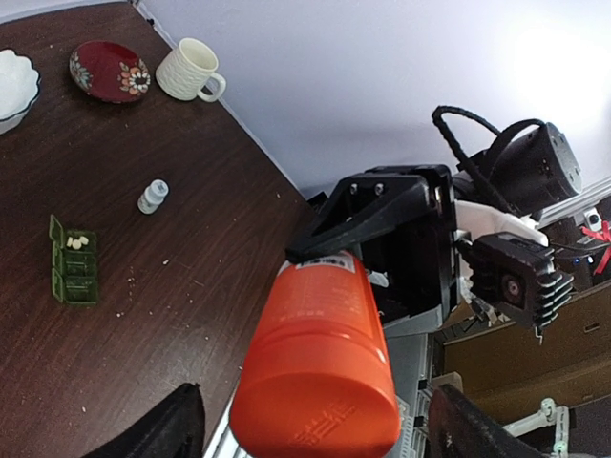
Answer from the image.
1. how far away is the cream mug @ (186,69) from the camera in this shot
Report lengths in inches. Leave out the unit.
19.2
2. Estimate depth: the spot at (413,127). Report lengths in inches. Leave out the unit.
24.6
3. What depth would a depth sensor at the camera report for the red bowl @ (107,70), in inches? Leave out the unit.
16.6
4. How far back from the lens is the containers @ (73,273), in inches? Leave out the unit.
11.9
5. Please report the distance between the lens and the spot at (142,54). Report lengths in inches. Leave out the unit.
19.9
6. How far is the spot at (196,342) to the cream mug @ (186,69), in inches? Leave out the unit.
17.9
